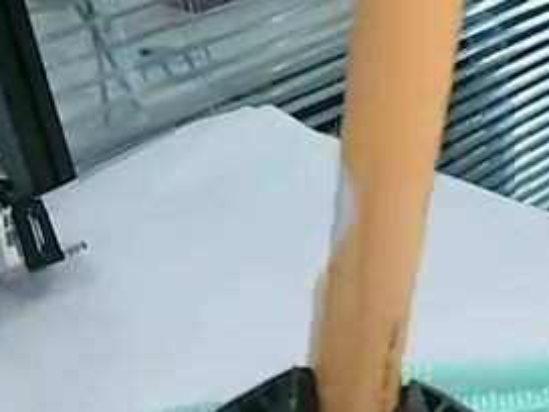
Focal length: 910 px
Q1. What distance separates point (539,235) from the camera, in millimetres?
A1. 536 mm

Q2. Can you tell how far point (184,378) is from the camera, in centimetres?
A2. 47.6 cm

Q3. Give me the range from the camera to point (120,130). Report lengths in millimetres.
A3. 765 mm

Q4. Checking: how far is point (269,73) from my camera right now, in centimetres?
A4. 82.7 cm

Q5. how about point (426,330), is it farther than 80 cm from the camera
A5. nope

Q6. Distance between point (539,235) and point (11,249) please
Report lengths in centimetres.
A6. 30.3 cm

